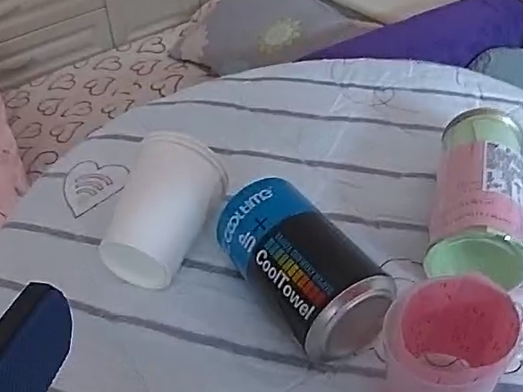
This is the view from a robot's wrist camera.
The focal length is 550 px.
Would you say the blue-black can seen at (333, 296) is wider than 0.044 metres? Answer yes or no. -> yes
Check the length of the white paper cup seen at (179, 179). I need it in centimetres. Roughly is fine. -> 11 centimetres
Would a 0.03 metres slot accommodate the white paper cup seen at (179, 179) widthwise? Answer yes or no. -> no
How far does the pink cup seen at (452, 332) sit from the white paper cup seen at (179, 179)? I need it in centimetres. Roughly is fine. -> 20 centimetres
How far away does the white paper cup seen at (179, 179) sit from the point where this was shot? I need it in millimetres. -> 371 millimetres
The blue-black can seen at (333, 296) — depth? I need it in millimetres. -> 281 millimetres
